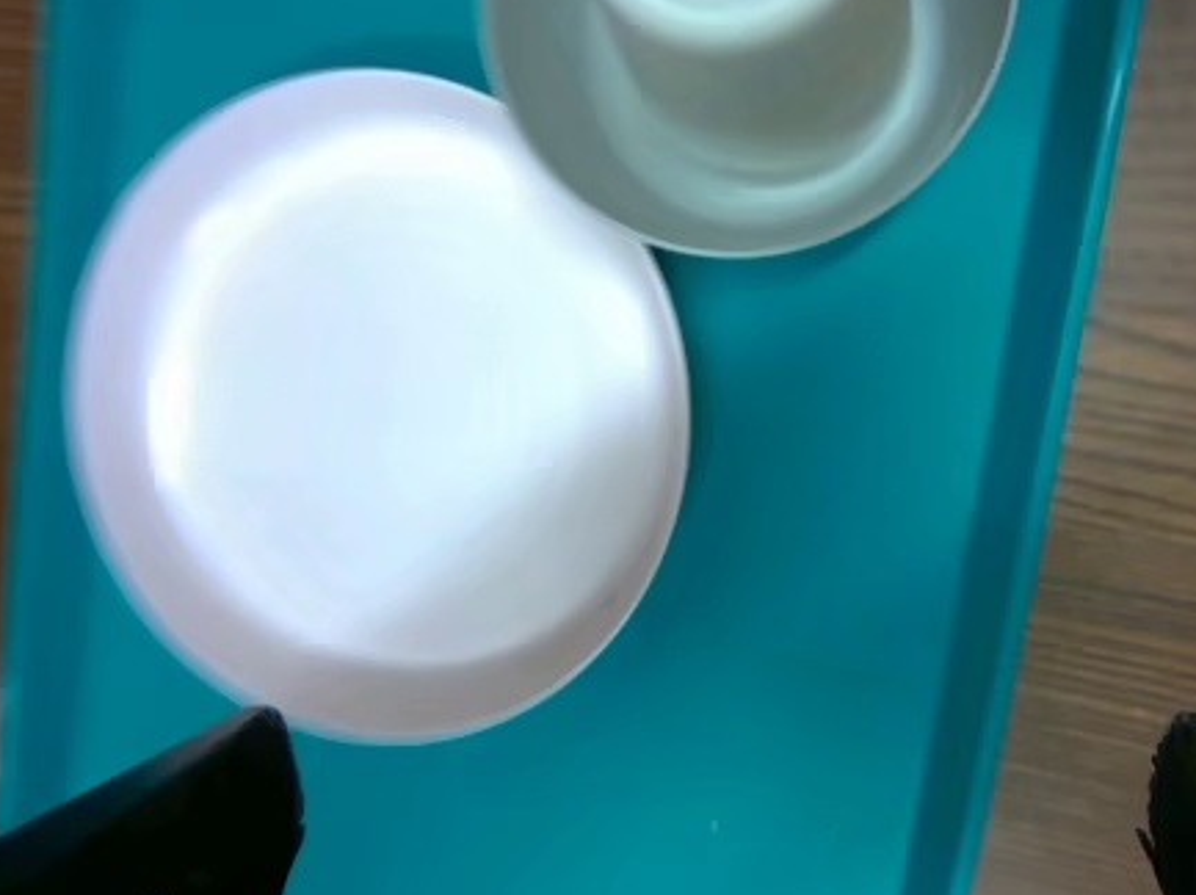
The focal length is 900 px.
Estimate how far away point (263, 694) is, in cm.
27.7
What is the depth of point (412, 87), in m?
0.256
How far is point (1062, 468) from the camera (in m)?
0.246
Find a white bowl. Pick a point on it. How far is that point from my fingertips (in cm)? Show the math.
Where the fingertips would meet: at (719, 758), depth ≈ 9.5 cm
White bowl: at (377, 382), depth ≈ 27.2 cm
Forward = object depth - fingertip depth = 27.2 - 9.5 = 17.7 cm
Right of the fingertips ≈ -10.5 cm
Down from the fingertips ≈ -4.9 cm
Straight-line distance = √(forward² + right² + down²) = √(17.7² + (-10.5)² + (-4.9)²) = 21.2 cm
